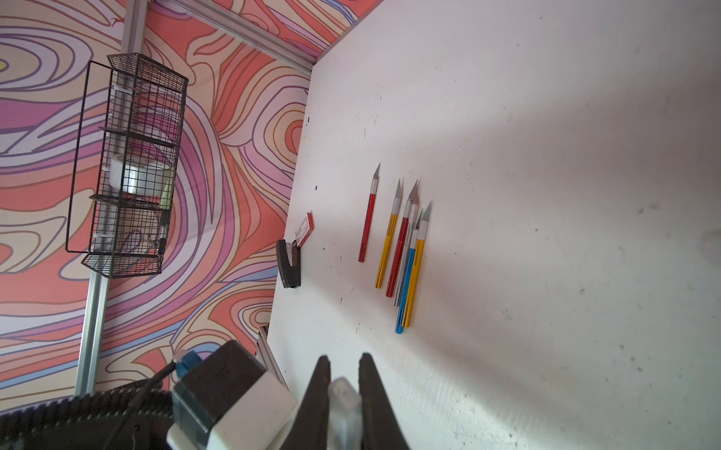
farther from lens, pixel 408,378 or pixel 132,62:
pixel 132,62
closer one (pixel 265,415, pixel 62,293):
pixel 265,415
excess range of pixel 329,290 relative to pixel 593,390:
11 inches
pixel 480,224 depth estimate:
9 inches
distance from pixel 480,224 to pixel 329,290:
11 inches
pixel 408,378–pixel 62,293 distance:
28 inches
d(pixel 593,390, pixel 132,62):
31 inches
